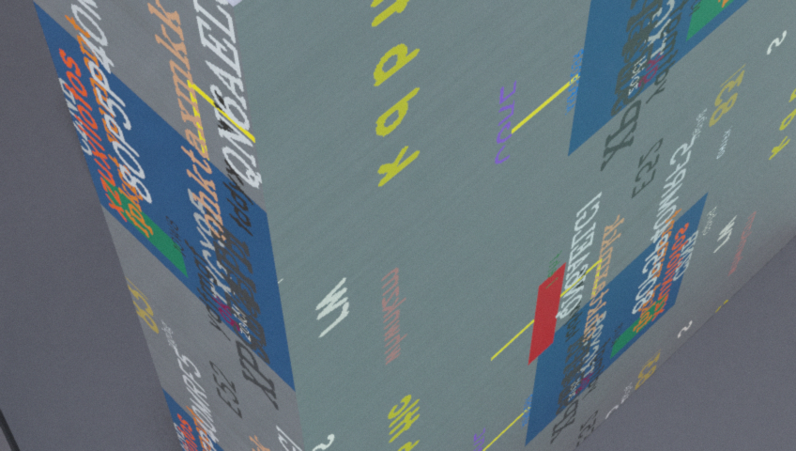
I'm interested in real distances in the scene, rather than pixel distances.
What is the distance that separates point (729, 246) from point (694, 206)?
0.061 m

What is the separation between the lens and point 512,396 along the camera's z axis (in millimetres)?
371

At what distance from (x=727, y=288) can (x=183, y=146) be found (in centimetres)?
28.0

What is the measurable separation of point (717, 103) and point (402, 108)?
13.4 cm

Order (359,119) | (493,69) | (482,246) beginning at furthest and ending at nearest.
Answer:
1. (482,246)
2. (493,69)
3. (359,119)

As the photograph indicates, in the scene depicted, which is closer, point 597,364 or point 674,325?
point 597,364

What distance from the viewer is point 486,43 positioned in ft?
0.768

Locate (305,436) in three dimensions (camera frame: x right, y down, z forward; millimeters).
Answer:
(-17, 39, 285)

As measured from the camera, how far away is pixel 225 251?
24.4cm

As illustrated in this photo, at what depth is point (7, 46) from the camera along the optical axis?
0.540 metres

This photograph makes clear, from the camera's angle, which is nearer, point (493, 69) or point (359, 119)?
point (359, 119)

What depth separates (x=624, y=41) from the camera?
0.905ft

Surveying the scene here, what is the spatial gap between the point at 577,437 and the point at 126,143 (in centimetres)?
23.6

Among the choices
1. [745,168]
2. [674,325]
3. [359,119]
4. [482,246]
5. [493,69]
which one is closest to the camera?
[359,119]

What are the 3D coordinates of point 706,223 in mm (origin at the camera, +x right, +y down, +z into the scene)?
(81, -1, 401)

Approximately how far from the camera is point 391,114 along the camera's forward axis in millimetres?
226

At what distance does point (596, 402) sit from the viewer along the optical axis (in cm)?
44.0

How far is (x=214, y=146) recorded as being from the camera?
21.5 centimetres

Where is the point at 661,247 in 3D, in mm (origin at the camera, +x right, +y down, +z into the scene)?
(66, 6, 384)

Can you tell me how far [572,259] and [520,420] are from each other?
6.9cm

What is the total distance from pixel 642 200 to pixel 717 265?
103 mm

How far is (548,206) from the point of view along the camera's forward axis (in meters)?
0.302
